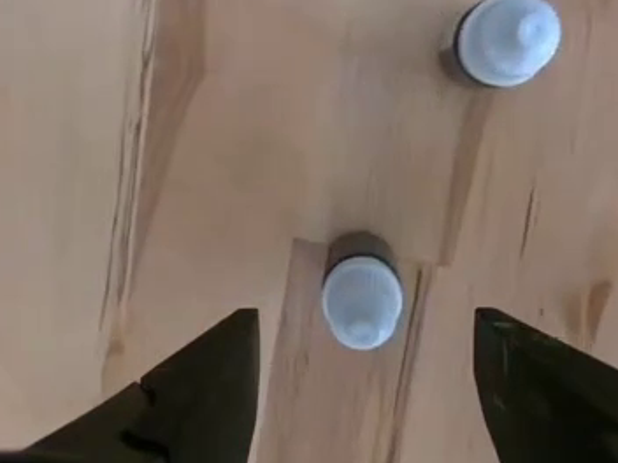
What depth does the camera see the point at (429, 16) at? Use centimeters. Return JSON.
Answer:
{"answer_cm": 14.4}
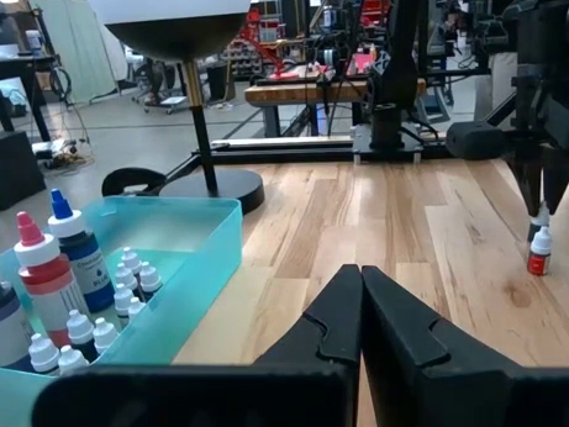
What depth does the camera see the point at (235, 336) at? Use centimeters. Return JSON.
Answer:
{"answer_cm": 34.6}
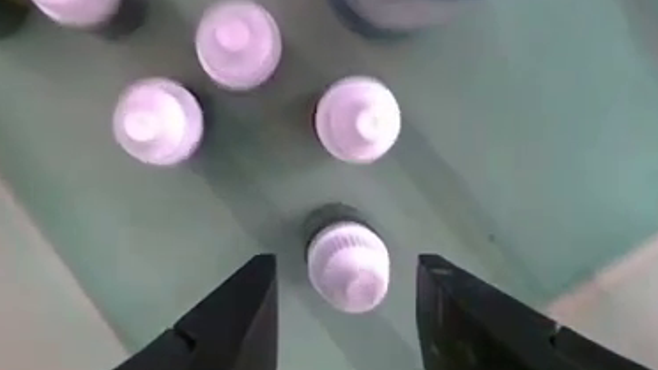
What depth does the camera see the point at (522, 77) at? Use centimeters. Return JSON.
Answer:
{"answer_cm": 16.1}
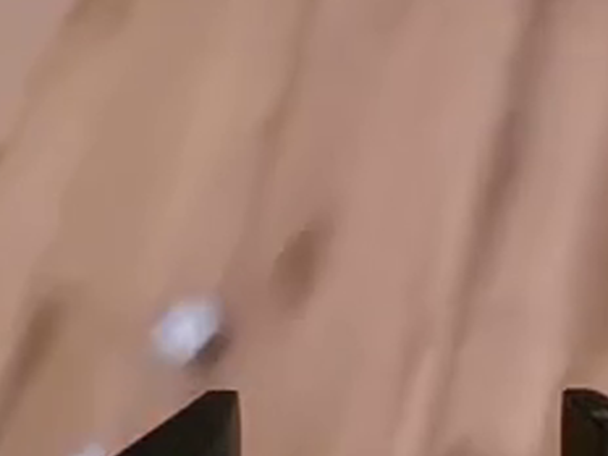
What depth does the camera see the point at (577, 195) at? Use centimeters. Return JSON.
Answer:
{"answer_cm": 35.0}
